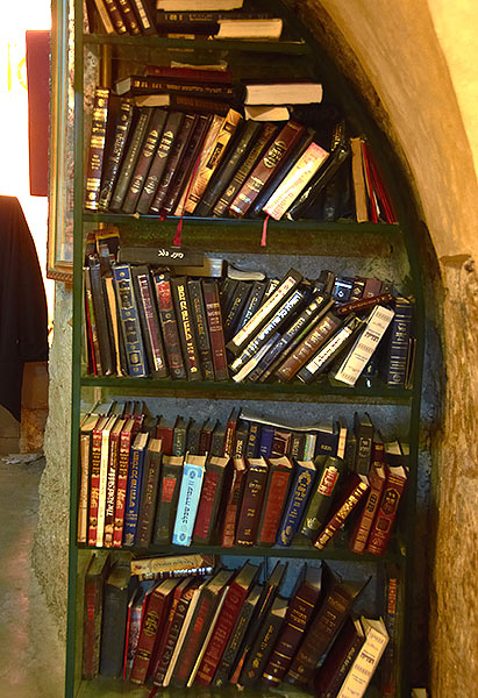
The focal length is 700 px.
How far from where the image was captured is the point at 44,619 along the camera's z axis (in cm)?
279

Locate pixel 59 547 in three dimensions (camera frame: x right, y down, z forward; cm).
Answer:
(-71, 79, 277)

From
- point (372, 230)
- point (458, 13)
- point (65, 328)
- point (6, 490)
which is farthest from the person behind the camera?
point (6, 490)

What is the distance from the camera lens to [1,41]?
422 centimetres

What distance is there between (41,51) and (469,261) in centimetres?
273

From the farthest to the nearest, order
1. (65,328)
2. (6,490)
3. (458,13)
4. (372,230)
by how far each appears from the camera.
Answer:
(6,490)
(65,328)
(372,230)
(458,13)

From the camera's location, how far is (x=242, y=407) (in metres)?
2.29

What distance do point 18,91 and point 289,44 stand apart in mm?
2993

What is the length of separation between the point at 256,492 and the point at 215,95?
1.13 metres

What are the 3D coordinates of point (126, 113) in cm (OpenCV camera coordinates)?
(-31, -64, 191)

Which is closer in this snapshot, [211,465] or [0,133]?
[211,465]

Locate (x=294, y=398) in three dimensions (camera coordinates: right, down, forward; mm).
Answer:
(184, 163, 2299)

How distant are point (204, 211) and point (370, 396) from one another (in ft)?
2.31

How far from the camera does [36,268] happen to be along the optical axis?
4.14 m

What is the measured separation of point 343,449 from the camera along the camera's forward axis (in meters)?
2.08

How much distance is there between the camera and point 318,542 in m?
2.02

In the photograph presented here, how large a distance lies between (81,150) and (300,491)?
44.6 inches

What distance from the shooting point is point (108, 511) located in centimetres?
202

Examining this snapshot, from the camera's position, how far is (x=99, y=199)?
76.1 inches

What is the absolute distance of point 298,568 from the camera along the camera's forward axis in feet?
7.65

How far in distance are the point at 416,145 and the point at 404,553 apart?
3.72 ft

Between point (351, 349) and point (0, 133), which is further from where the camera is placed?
point (0, 133)
